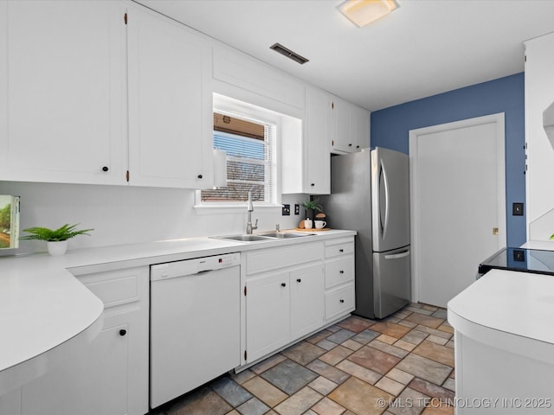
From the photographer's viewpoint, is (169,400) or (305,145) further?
(305,145)

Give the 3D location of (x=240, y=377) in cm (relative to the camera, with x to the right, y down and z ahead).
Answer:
(-25, 113, 200)

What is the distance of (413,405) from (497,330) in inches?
56.0

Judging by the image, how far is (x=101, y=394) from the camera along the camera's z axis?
1.41 m

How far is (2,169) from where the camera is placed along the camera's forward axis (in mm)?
1420

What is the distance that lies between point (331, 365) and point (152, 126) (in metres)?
2.05

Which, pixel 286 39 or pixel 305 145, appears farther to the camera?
pixel 305 145

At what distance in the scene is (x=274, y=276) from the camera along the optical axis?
227 cm

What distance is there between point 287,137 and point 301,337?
193cm

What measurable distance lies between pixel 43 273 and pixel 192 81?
1.52 metres

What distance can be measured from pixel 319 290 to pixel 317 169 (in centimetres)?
126

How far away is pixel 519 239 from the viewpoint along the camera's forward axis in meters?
2.87

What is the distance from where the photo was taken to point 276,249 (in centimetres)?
229

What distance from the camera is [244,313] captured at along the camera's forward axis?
80.7 inches

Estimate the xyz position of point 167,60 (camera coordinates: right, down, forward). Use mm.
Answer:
(-723, -974, 1985)

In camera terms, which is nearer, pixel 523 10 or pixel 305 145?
pixel 523 10

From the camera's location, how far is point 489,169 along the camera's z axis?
3.12 meters

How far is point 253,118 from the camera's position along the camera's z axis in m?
2.89

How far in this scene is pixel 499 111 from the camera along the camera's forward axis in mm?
3018

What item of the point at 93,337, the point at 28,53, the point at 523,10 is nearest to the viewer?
the point at 93,337

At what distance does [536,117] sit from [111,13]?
3.00 m

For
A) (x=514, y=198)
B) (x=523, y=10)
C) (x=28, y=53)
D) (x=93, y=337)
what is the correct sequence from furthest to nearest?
1. (x=514, y=198)
2. (x=523, y=10)
3. (x=28, y=53)
4. (x=93, y=337)

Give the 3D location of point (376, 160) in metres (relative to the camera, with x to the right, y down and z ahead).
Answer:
(1.00, -0.47, 3.03)
